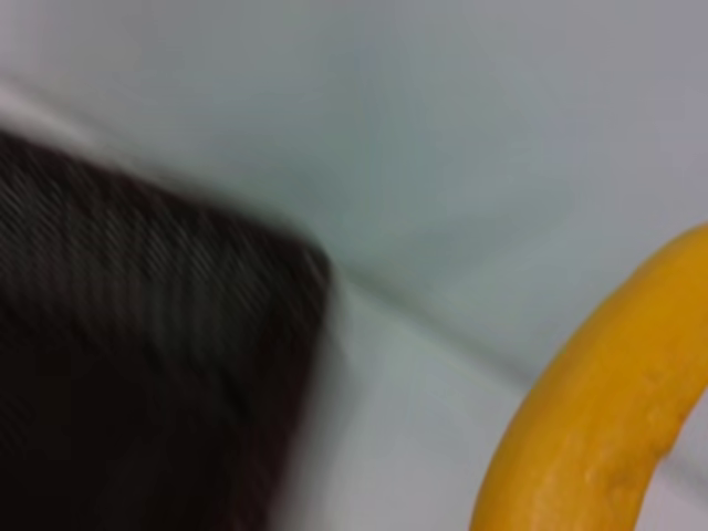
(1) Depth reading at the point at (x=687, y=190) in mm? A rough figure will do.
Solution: 356
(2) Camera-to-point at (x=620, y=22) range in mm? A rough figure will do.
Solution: 327
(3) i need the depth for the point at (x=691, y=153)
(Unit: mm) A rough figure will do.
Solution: 346
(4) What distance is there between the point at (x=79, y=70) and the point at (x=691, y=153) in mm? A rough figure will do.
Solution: 388
